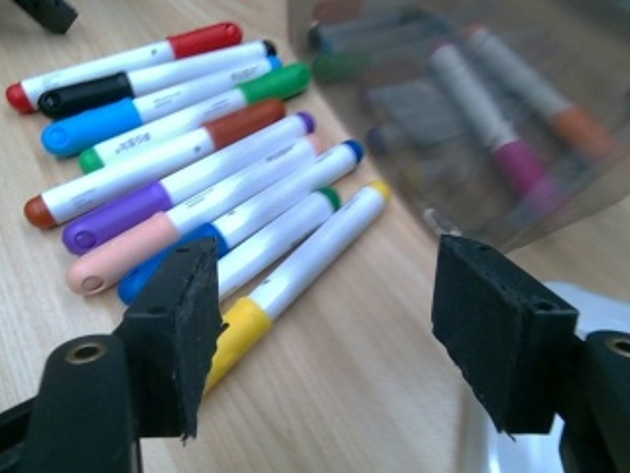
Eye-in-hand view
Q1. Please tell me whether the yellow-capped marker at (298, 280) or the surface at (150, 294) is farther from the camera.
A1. the yellow-capped marker at (298, 280)

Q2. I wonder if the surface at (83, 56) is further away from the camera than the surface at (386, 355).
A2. yes

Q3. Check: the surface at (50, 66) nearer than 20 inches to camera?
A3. yes

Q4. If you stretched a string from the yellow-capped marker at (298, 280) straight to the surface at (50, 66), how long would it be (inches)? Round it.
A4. about 8 inches

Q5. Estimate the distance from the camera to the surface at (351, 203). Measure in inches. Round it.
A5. about 8 inches

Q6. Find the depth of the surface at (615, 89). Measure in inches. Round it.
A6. about 4 inches

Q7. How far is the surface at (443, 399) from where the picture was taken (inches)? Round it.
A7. about 7 inches

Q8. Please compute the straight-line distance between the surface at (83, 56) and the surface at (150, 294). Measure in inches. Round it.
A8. about 9 inches

